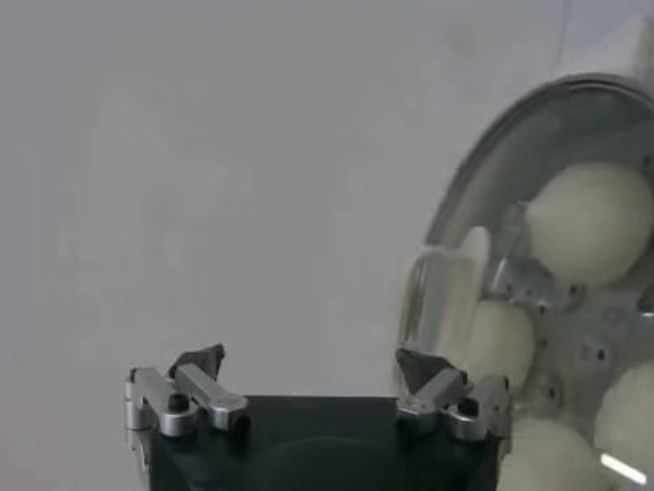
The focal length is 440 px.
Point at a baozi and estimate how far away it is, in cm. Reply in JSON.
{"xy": [593, 220], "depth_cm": 28.3}
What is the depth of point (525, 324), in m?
0.35
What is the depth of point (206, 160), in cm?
56.4
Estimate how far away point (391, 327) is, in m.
0.59
